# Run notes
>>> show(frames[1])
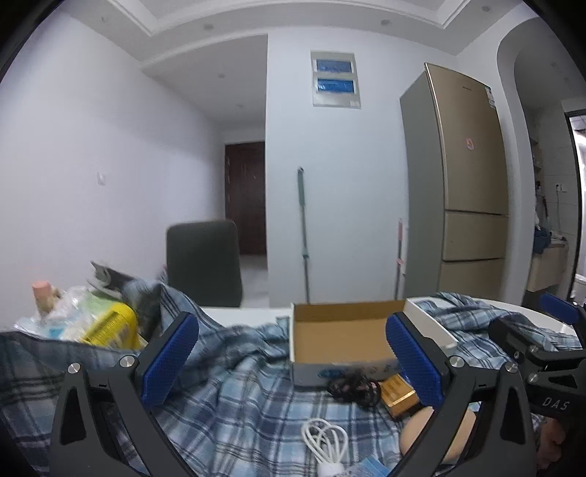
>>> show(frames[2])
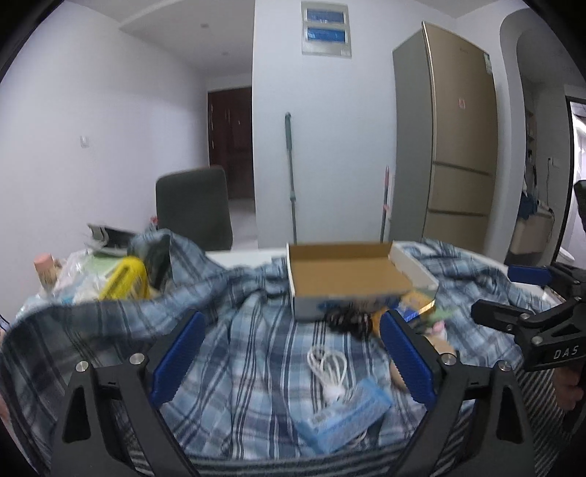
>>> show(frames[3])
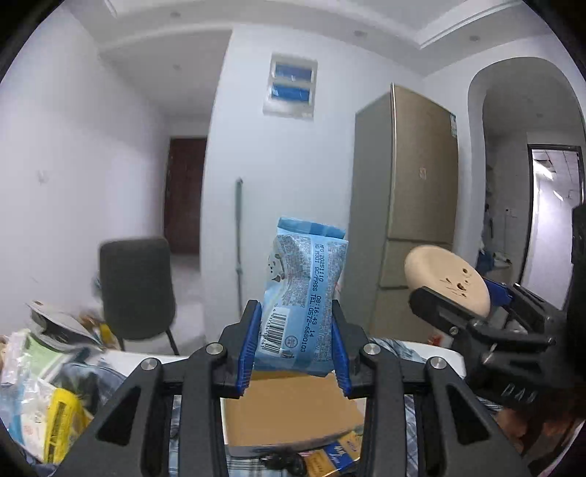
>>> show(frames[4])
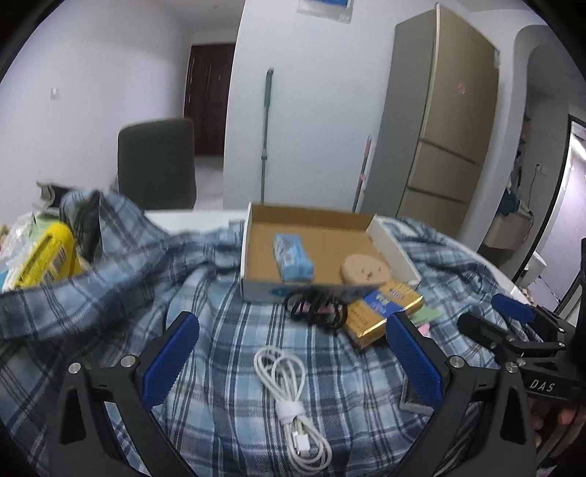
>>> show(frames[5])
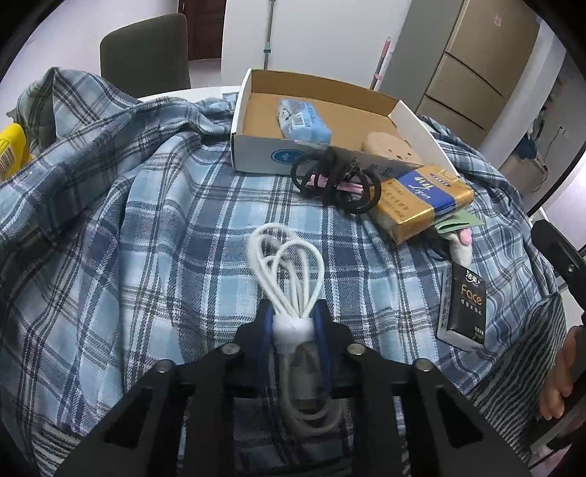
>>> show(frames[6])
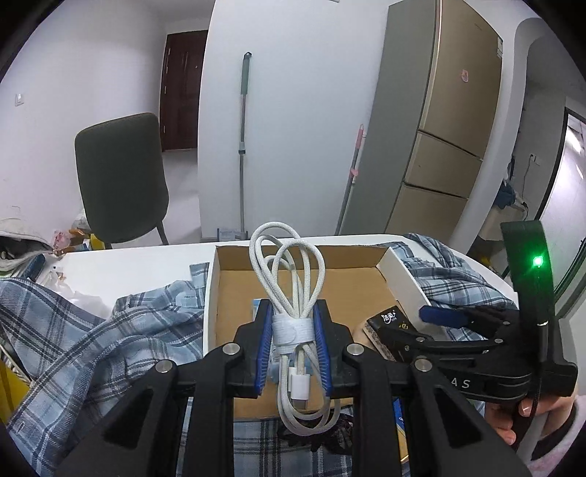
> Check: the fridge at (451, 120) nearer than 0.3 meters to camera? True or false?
False
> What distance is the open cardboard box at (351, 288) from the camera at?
Approx. 0.29 meters
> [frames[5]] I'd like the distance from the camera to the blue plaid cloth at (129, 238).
Approx. 0.13 meters
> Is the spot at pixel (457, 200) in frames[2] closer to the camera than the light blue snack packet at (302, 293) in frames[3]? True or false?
False
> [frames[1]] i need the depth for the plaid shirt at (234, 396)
Approx. 0.22 meters
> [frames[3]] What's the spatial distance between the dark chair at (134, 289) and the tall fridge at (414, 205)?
Approx. 1.39 meters
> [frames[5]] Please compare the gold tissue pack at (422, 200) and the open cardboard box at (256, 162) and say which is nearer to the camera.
The gold tissue pack
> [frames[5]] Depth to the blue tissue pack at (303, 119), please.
Approx. 0.20 meters
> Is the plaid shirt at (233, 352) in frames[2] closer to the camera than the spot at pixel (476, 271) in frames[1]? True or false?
True
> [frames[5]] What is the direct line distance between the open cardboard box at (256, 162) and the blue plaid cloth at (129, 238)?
Approx. 0.12 meters
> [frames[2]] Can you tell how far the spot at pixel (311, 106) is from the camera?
Approx. 1.21 meters
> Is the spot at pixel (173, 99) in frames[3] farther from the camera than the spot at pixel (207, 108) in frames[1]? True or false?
False
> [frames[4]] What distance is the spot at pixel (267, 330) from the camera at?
Approx. 0.23 meters
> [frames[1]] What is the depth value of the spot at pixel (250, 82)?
Approx. 2.09 meters
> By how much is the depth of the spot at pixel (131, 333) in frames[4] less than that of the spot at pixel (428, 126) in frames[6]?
0.53 meters
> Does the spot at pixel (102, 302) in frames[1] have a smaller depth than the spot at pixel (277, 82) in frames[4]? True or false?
True
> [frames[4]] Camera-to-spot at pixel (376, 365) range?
Approx. 0.20 meters
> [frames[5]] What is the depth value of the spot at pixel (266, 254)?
Approx. 0.14 meters
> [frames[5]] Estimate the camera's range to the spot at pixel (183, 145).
Approx. 0.16 meters
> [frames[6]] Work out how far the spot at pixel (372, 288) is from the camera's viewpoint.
Approx. 0.29 meters
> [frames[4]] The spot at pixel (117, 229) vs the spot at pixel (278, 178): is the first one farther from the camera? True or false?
False
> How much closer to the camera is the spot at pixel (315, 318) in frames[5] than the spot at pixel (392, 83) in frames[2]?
1.00 meters
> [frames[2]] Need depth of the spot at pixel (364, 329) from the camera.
Approx. 0.28 meters
